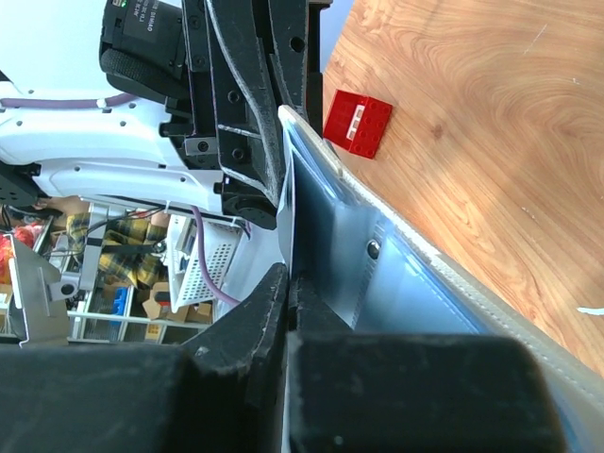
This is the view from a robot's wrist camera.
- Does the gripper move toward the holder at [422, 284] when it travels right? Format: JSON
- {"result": true}
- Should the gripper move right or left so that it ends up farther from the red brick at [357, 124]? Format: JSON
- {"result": "left"}
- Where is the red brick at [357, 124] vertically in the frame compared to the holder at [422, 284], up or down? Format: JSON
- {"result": "up"}
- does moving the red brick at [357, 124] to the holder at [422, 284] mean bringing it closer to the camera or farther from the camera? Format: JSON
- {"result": "closer"}
